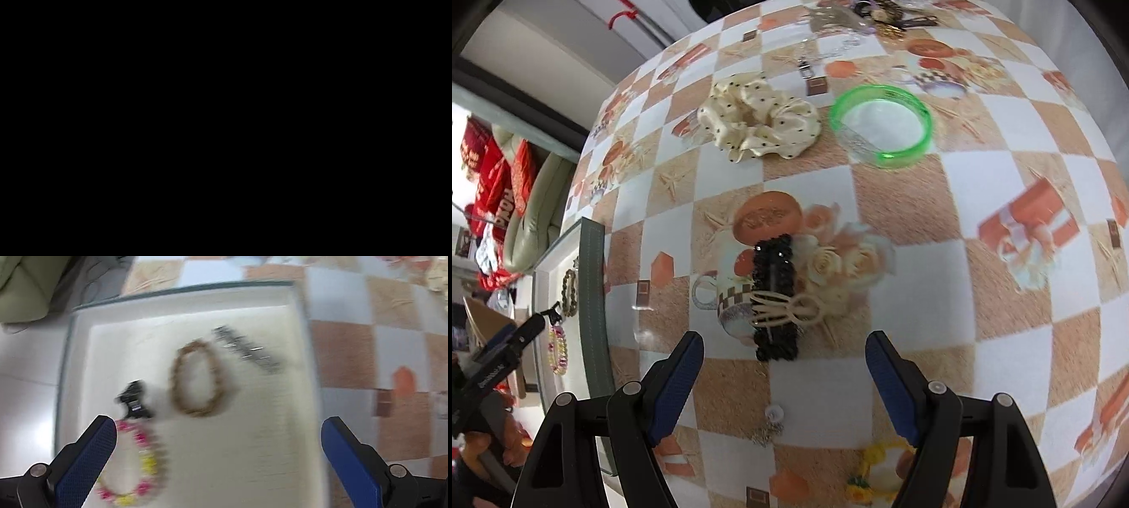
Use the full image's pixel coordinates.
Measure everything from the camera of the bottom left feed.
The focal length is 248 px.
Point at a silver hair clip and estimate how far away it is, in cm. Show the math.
Location: (248, 349)
Opposite edges: (214, 329), (279, 369)
Size in the image = √((279 - 214)² + (369 - 329)²) = 76 px
Physical size ≈ 6.6 cm
Depth = focal length × physical size / size in the image = 248 × 6.6 / 76 = 21.5 cm
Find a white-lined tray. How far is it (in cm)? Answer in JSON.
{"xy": [296, 309], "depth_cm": 19.8}
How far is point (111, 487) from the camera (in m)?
0.172
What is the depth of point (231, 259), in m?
0.256
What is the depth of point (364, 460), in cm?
7.0
